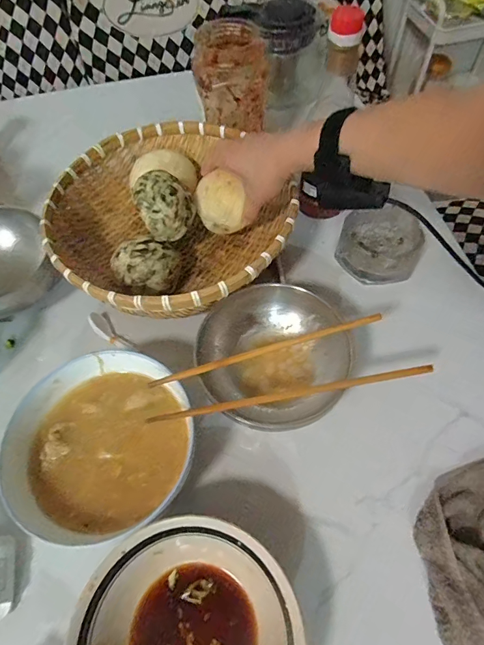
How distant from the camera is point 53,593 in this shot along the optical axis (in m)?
0.355

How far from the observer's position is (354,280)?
1.625 ft

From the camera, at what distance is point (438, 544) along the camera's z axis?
1.096 ft

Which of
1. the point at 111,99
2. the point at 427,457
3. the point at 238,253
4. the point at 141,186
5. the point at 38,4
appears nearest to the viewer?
the point at 427,457

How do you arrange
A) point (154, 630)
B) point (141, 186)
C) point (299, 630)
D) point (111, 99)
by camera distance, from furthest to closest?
point (111, 99)
point (141, 186)
point (154, 630)
point (299, 630)

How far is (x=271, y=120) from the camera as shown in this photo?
71.4 cm

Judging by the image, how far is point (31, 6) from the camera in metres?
0.912

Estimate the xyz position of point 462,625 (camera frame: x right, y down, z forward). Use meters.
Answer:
(0.175, 0.241, 0.304)

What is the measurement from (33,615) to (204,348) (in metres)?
0.285

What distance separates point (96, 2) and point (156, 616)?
3.798 ft

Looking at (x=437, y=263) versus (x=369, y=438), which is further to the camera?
(x=437, y=263)

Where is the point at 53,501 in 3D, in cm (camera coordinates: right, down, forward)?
(-17.1, 16.3, 35.6)

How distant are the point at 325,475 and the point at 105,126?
727 mm

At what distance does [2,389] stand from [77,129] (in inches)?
19.48

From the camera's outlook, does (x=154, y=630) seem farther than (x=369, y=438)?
No

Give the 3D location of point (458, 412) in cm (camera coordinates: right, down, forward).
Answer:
(23.1, 9.5, 41.0)

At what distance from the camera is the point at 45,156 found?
2.367 feet

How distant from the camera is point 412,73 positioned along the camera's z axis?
1.331 metres

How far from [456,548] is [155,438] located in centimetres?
28.8

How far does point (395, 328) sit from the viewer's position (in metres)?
0.473

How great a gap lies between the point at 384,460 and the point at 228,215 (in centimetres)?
33.3

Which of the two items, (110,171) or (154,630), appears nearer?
(154,630)

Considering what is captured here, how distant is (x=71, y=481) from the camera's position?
366 mm
